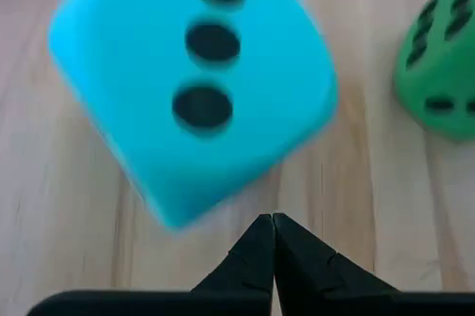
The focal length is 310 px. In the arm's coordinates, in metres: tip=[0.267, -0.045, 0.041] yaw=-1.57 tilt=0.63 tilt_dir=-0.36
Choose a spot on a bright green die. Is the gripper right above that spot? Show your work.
Bright green die: pixel (471, 75)
Spot straight below the gripper: (237, 231)
Gap right in the image ≈ 0.112 m
Gap up in the image ≈ 0.078 m
Image right, in the arm's axes = (cos(yaw), sin(yaw)) = (cos(-1.57), sin(-1.57)) = (0.001, -1.000)
Image up, in the arm's axes = (-sin(yaw), cos(yaw)) = (1.000, 0.001)
Move = gap right · image right + gap up · image up = 0.112 · (0.001, -1.000) + 0.078 · (1.000, 0.001) = (0.078, -0.112) m
New position = tip + move = (0.267, -0.045) + (0.078, -0.112) = (0.345, -0.157) m
Length of the move = √(0.078² + (-0.112)²) = 0.136 m
Lined up (within 0.02 m)? 0.136 ≥ 0.02, so no
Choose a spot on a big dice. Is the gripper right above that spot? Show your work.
Big dice: pixel (197, 70)
Spot straight below the gripper: (237, 231)
Gap right in the image ≈ -0.030 m
Gap up in the image ≈ 0.041 m
Image right, in the arm's axes = (cos(yaw), sin(yaw)) = (cos(-1.57), sin(-1.57)) = (0.001, -1.000)
Image up, in the arm's axes = (-sin(yaw), cos(yaw)) = (1.000, 0.001)
Move = gap right · image right + gap up · image up = -0.030 · (0.001, -1.000) + 0.041 · (1.000, 0.001) = (0.041, 0.030) m
New position = tip + move = (0.267, -0.045) + (0.041, 0.030) = (0.308, -0.015) m
Length of the move = √(0.041² + 0.030²) = 0.051 m
Lined up (within 0.02 m)? 0.051 ≥ 0.02, so no
